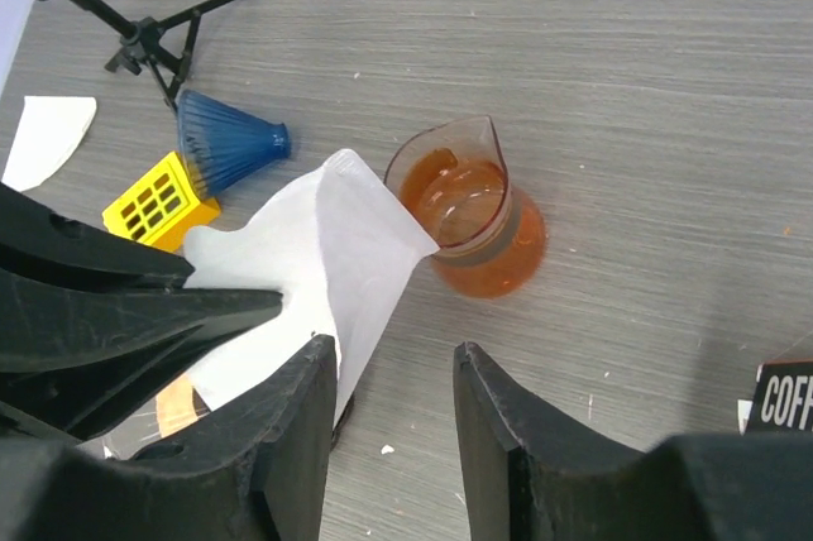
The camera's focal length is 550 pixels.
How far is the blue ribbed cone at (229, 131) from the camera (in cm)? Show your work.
Physical size ≈ 7.2 cm
Edges: (181, 150), (261, 119)
Size in the image = √((261 - 181)² + (150 - 119)²) = 86 px
Depth = focal length · physical size / size in the image = 550 · 7.2 / 86 = 46.0 cm
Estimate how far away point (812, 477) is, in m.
0.033
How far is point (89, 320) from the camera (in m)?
0.130
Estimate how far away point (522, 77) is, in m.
0.435
